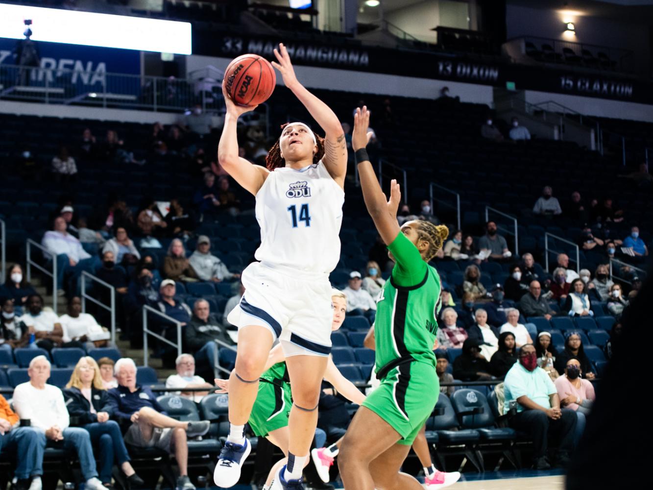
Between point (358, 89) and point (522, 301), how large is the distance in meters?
11.4

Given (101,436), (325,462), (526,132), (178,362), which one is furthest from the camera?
(526,132)

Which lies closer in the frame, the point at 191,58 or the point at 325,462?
the point at 325,462

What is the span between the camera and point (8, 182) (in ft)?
48.6

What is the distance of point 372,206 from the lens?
4308 mm

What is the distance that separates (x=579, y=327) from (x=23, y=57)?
1173 centimetres

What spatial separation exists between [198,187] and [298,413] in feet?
38.4

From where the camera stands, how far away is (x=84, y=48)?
66.6ft

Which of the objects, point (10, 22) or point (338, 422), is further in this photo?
point (10, 22)

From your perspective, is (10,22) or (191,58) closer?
(10,22)

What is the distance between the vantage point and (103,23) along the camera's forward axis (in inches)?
679

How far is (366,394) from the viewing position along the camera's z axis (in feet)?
32.8

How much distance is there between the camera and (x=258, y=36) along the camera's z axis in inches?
884

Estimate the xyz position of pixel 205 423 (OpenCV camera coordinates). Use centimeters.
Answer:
(-120, 177, 898)

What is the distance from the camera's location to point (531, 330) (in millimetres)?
13195

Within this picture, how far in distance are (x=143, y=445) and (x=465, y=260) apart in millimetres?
8612

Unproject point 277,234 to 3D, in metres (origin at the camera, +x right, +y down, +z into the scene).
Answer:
(-0.25, -0.05, 4.62)

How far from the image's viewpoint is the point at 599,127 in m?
25.9

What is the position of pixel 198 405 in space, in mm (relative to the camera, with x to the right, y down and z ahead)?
(-1339, 1678, 9434)

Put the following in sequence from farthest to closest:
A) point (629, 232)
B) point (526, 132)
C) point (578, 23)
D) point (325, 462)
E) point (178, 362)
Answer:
point (578, 23)
point (526, 132)
point (629, 232)
point (178, 362)
point (325, 462)

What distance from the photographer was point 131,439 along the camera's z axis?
28.3 ft

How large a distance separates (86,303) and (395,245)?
346 inches

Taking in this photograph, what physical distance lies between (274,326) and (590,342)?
34.4 ft
